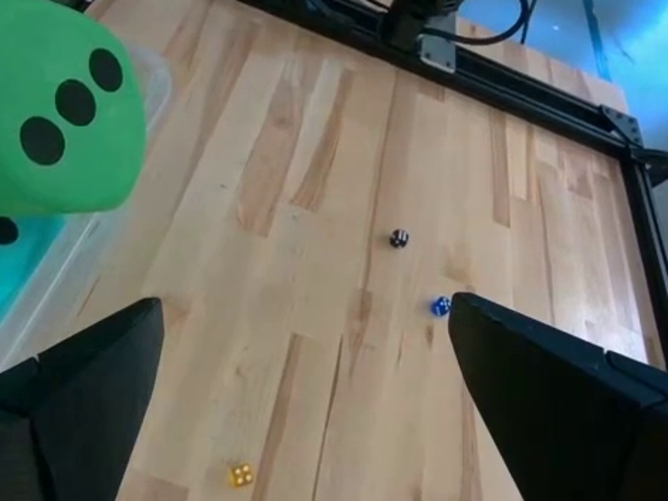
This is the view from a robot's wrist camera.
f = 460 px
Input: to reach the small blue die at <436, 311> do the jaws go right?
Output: Yep.
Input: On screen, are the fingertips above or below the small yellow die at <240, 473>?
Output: Above.
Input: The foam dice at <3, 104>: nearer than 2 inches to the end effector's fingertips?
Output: Nope.
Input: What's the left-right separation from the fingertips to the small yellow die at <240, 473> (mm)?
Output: Left: 35 millimeters.
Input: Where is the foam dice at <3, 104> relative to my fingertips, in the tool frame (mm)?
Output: Left: 97 millimeters, up: 46 millimeters, forward: 56 millimeters.
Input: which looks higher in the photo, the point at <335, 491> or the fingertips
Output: The fingertips.
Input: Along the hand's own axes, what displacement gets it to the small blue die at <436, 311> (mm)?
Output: Right: 144 millimeters, down: 161 millimeters, forward: 295 millimeters.
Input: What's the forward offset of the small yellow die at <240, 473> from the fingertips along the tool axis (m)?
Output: 0.155 meters.
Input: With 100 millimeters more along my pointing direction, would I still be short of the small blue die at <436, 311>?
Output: Yep.
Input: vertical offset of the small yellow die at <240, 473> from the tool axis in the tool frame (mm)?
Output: Down: 215 millimeters.
